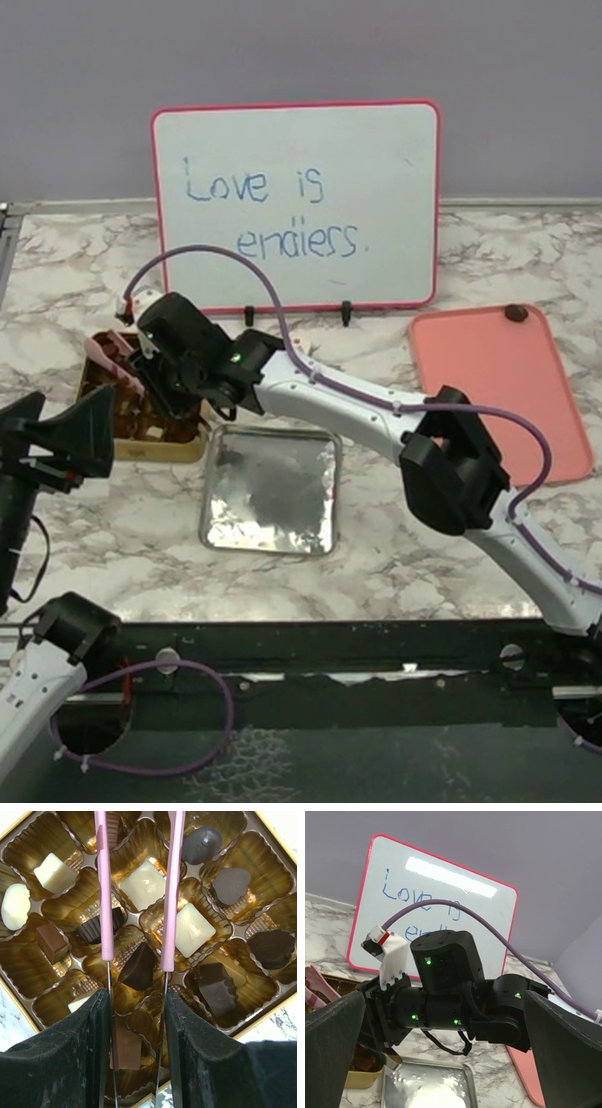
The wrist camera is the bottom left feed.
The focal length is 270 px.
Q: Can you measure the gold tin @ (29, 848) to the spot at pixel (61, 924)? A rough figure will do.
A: About 5 cm
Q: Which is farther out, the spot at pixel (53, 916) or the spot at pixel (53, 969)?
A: The spot at pixel (53, 969)
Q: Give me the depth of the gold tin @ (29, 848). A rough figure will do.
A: About 17 cm
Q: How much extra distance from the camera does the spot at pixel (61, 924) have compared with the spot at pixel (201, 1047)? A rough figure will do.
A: About 10 cm
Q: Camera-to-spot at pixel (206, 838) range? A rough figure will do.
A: About 17 cm
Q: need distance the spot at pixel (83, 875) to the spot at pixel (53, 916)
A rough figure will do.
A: About 3 cm
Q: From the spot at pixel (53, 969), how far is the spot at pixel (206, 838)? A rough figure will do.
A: About 14 cm
